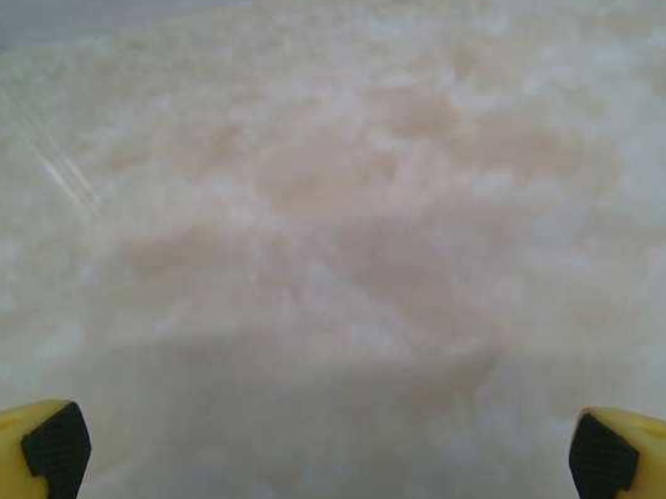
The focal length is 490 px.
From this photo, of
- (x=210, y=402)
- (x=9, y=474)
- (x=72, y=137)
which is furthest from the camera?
(x=72, y=137)

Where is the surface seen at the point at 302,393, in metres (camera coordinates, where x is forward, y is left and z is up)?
(0.174, 0.011, -0.051)

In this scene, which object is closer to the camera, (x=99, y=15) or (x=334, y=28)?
(x=334, y=28)

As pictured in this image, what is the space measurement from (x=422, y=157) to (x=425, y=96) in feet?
0.169

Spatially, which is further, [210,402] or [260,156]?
[260,156]

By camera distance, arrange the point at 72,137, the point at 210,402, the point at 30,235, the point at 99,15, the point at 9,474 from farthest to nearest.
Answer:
the point at 99,15 > the point at 72,137 > the point at 30,235 > the point at 210,402 > the point at 9,474

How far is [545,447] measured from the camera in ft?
0.488

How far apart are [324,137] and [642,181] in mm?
150

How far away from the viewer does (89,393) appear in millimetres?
189

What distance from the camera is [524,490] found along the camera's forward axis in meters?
0.142

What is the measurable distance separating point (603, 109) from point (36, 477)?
0.867ft

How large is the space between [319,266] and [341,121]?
0.329 feet

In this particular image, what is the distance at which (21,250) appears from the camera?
25.0 cm

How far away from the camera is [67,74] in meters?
0.375

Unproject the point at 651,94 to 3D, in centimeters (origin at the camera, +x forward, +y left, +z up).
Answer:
(24.1, -15.6, 7.6)

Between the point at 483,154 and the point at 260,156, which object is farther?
the point at 260,156

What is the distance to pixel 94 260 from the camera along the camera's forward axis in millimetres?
236

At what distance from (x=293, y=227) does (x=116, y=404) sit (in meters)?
0.103

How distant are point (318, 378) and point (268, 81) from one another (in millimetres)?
208

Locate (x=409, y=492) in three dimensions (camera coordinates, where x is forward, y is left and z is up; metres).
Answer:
(0.147, -0.023, -0.073)

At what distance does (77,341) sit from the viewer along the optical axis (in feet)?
0.676

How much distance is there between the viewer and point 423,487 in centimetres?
14.7

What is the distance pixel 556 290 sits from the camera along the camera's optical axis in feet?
0.597
